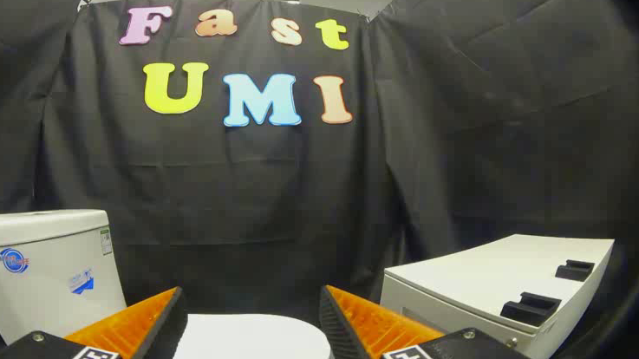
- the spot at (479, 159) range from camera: 34.7in
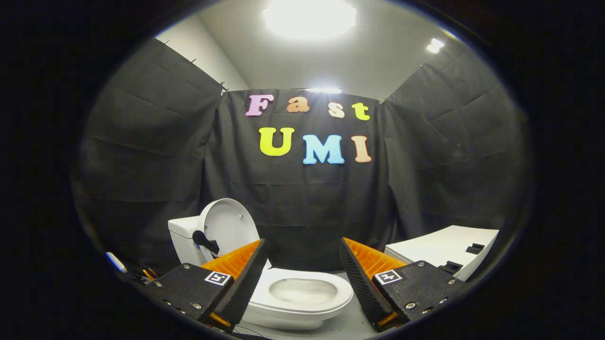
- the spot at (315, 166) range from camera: 45.8in
